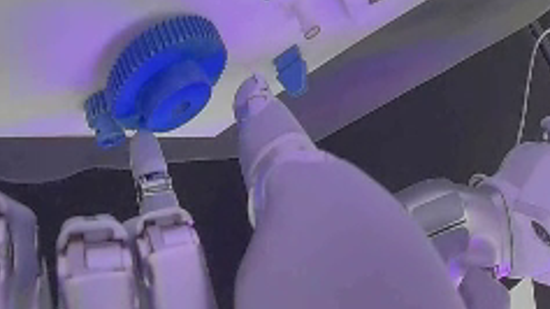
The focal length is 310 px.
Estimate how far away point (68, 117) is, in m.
0.159
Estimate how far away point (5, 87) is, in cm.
11.2
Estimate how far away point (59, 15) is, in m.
0.095
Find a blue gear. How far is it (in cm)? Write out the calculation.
Location: (168, 70)
Edges: (122, 51), (209, 95)
Size in pixels = √((209 − 122)² + (95 − 51)²) = 97 px
Actual size ≈ 4.3 cm
Depth = focal length × actual size ÷ size in pixels = 310 × 4.3 ÷ 97 = 13.7 cm
